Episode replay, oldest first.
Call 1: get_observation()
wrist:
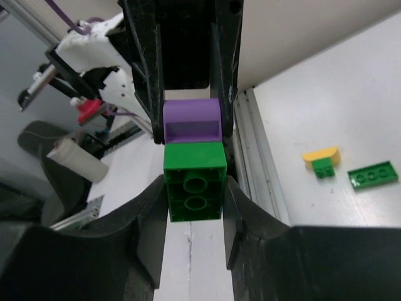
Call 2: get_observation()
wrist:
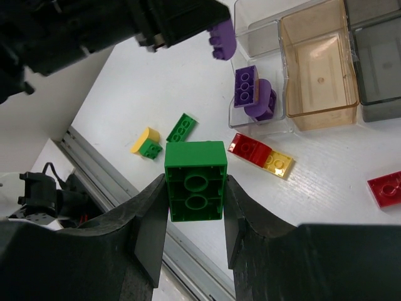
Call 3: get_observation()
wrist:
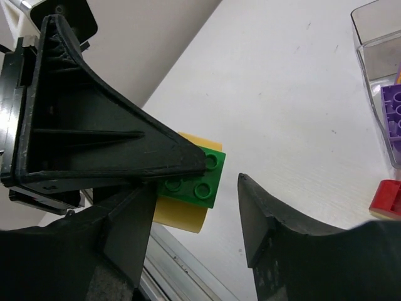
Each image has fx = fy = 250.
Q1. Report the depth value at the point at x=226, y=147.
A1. approximately 0.406 m

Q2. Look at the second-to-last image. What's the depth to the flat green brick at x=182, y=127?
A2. approximately 0.471 m

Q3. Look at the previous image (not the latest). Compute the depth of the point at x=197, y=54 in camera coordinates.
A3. approximately 0.514 m

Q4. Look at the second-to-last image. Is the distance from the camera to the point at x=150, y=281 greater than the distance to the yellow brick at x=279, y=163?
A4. no

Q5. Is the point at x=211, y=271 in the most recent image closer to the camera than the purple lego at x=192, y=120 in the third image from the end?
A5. no

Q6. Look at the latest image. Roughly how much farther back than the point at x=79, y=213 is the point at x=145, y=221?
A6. approximately 0.037 m

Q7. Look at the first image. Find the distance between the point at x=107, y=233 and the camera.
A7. approximately 0.064 m

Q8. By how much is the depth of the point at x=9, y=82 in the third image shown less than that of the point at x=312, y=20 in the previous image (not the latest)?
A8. 0.225 m

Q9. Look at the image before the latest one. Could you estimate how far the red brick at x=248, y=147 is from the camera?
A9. approximately 0.366 m

